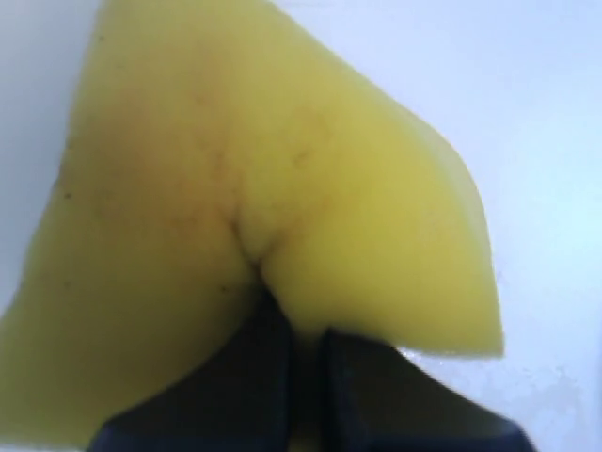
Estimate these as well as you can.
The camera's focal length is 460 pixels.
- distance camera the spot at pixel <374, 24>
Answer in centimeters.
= 13.9
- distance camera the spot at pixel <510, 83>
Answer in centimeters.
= 14.2
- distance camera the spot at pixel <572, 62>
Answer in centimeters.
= 13.9
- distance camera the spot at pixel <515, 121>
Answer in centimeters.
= 14.3
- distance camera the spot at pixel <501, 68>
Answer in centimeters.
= 14.1
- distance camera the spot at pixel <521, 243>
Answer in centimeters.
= 14.6
